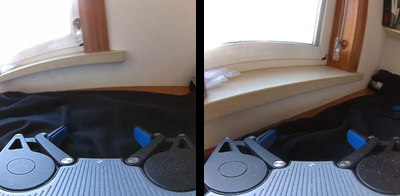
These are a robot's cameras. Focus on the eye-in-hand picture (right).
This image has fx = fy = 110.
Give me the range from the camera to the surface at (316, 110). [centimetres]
Roughly 33.8cm from the viewpoint.
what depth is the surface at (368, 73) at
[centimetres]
The surface at (368, 73) sits about 57.9cm away.
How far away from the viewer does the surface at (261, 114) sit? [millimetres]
Depth: 223mm.
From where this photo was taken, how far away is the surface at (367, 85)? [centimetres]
Around 65.1cm.
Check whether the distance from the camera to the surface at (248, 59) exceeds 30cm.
No
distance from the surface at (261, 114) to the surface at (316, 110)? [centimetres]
Around 17.2cm.
